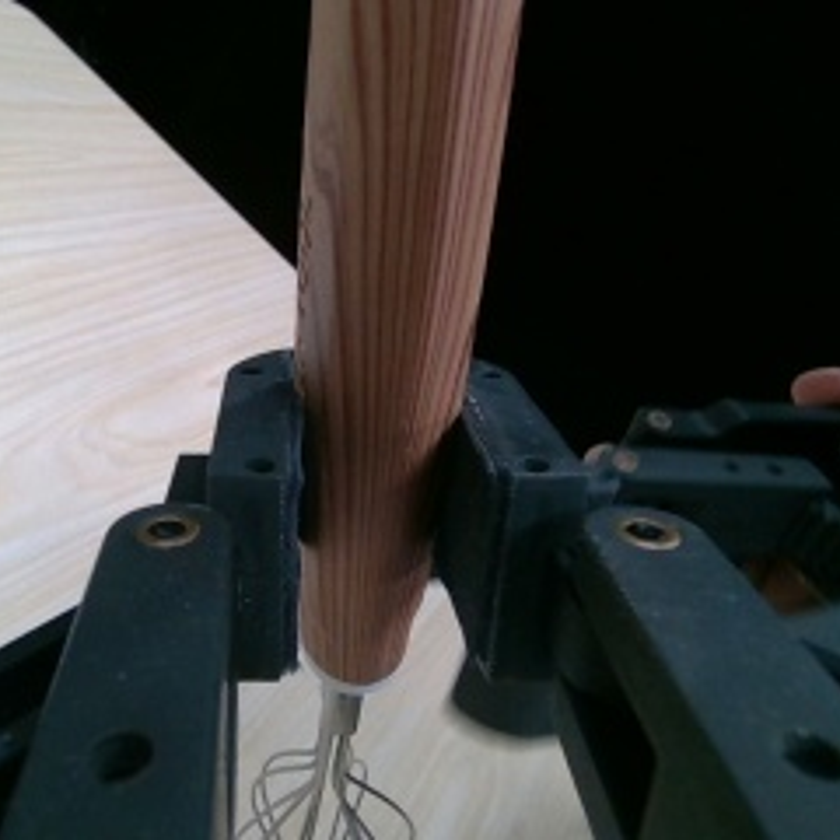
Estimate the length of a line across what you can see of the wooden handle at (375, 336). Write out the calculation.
True size ≈ 2.1 cm
Edges: (297, 331), (472, 344)
Size in pixels = √((472 − 297)² + (344 − 331)²) = 175 px
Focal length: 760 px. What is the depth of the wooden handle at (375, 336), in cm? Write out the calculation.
Distance from the camera = focal length × true size ÷ size in pixels = 760 × 2.1 ÷ 175 = 9.1 cm
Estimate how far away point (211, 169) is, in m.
1.466
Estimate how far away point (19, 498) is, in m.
0.272
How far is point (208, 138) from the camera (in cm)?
145.2
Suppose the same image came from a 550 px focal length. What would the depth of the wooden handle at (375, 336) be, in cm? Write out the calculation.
Distance from the camera = focal length × true size ÷ size in pixels = 550 × 2.1 ÷ 175 = 6.6 cm
